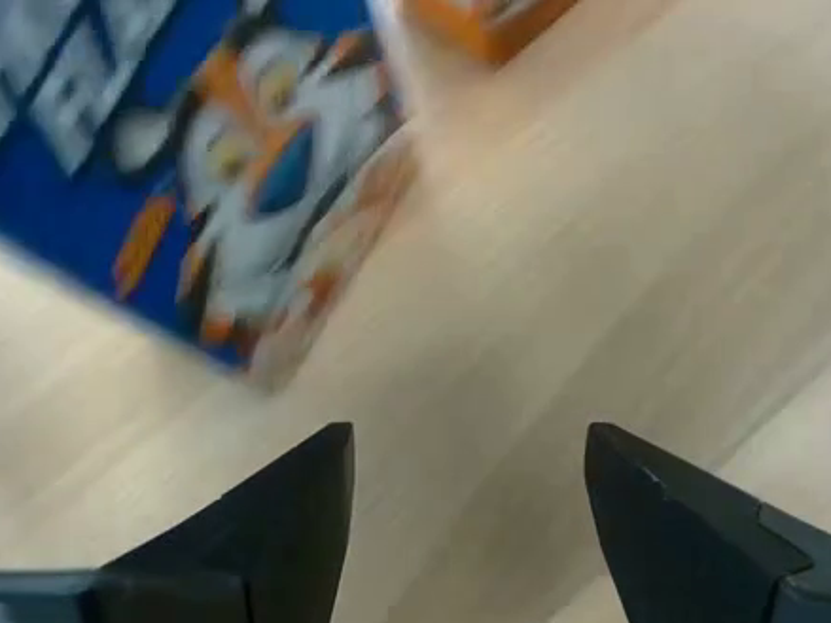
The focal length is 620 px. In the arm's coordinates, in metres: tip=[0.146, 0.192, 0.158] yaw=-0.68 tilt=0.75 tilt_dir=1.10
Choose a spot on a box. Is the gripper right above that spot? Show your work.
Box: at (159, 133)
Going straight down, the gripper lands at: (491, 476)
Gap right in the picture ≈ -0.038 m
Gap up in the picture ≈ 0.036 m
Picture right, in the arm's axes = (cos(yaw), sin(yaw)) = (cos(-0.68), sin(-0.68)) = (0.778, -0.629)
Picture up, in the arm's axes = (-sin(yaw), cos(yaw)) = (0.629, 0.778)
Move = gap right × picture right + gap up × picture up = -0.038 × (0.778, -0.629) + 0.036 × (0.629, 0.778) = (-0.007, 0.052) m
Goal = tip + move = (0.146, 0.192) + (-0.007, 0.052) = (0.139, 0.244) m
Distance to move = √((-0.007)² + 0.052²) = 0.052 m
Lined up (within 0.02 m)? 0.052 ≥ 0.02, so no
